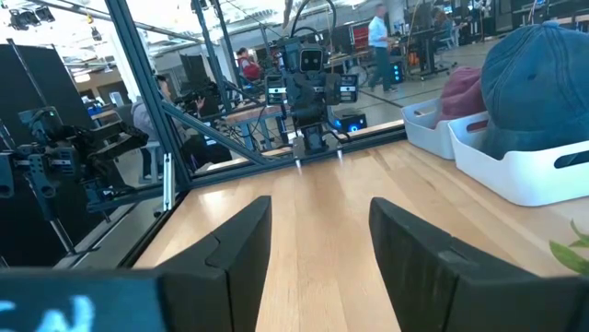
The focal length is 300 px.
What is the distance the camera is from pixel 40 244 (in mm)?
2126

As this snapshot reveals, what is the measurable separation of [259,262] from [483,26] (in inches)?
197.09

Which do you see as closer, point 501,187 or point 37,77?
point 501,187

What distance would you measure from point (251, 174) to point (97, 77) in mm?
3867

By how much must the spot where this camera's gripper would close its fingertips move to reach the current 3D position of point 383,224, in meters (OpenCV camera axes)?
(0.017, 0.000, -0.017)

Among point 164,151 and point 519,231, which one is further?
point 164,151

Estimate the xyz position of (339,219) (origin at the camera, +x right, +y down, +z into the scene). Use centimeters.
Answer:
(7.3, 8.7, 47.8)

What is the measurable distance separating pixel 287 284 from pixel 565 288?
1.180 ft

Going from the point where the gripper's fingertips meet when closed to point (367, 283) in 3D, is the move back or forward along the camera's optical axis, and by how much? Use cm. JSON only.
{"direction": "forward", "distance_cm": 23.5}

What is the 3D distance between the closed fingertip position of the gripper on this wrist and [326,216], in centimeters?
39.8

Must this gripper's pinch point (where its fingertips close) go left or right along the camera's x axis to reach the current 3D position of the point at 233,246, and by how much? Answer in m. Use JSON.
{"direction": "left", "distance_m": 0.024}

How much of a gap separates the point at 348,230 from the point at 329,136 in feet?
1.283

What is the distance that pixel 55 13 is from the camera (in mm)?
3410

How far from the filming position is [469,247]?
7.0 centimetres

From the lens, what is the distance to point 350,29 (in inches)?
166.95

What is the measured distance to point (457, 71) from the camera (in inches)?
26.01

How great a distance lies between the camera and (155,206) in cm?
72.9

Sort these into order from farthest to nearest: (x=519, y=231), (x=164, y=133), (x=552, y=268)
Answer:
1. (x=164, y=133)
2. (x=519, y=231)
3. (x=552, y=268)

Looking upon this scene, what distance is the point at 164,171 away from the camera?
0.731 m

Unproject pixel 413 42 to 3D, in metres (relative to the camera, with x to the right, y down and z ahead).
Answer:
(1.673, -1.695, 4.152)

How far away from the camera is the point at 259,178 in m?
0.740

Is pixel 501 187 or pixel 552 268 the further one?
pixel 501 187

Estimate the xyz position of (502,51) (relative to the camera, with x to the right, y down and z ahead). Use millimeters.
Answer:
(297, -162, 424)

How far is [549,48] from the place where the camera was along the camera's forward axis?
1.220ft

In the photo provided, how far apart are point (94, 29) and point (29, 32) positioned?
65.0 centimetres

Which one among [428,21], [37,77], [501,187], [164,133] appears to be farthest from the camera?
[428,21]
